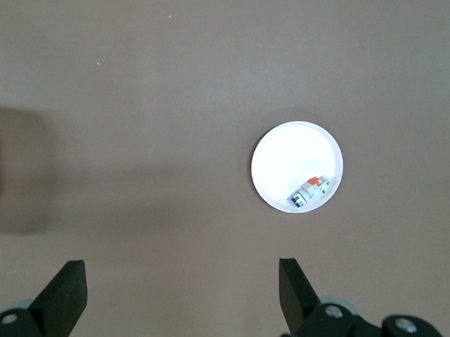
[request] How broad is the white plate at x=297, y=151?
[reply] About 183 mm across.
